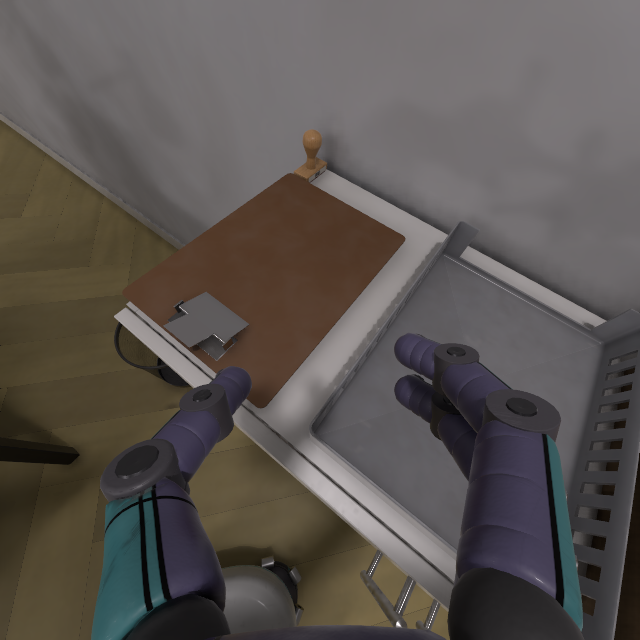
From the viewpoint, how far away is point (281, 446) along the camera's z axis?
0.987 ft

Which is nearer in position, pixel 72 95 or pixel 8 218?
pixel 72 95

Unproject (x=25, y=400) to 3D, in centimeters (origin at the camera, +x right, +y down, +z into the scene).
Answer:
(-105.8, 28.9, 103.2)

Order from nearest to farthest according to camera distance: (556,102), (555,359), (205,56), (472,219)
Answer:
1. (556,102)
2. (555,359)
3. (472,219)
4. (205,56)

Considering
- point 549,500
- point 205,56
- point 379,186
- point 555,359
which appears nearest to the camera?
point 549,500

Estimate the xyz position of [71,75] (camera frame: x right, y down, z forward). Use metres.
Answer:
(-0.771, -0.759, 0.891)

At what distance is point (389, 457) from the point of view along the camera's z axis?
299mm

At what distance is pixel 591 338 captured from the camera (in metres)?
0.391

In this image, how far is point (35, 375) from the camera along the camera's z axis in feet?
3.530

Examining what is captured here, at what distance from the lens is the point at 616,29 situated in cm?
25.2

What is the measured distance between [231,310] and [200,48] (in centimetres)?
53.7

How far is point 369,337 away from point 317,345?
0.224 ft

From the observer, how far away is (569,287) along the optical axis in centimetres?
42.7

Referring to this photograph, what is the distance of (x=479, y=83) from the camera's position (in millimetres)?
331

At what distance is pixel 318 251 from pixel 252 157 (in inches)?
15.62

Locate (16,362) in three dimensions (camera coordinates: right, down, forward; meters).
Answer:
(-1.155, 0.162, 1.093)

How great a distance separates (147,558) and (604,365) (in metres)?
0.501

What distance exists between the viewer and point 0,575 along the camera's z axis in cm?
81.0

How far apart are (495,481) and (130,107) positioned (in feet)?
3.744

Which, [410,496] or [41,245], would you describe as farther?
[41,245]

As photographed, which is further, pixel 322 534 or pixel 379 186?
pixel 322 534

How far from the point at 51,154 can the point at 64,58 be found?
1.102 metres

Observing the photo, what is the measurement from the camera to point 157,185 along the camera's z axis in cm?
106.9
